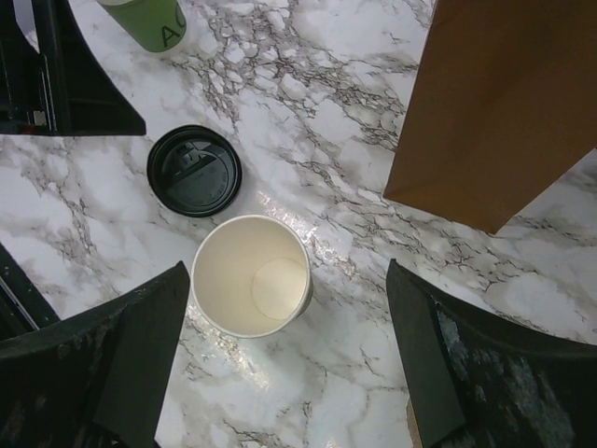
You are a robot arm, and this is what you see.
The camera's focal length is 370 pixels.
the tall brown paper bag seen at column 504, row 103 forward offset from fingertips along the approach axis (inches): 4.1
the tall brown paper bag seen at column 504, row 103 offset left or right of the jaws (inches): right: 4.8
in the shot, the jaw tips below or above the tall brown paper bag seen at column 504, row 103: below
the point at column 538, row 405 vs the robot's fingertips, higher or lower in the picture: lower
